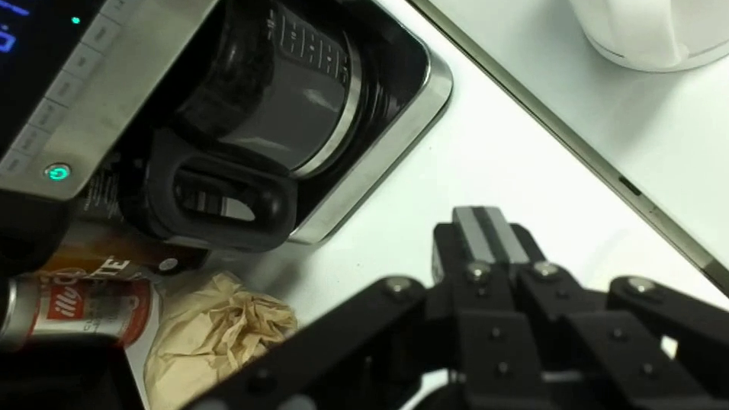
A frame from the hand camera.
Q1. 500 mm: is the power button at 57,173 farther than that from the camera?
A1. no

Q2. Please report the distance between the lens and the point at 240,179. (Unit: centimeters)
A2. 41.4

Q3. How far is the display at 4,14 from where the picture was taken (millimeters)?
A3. 223

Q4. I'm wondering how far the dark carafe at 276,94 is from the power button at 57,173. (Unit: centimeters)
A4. 13.6

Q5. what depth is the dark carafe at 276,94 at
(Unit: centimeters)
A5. 36.2

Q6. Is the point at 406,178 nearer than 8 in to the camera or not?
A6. no

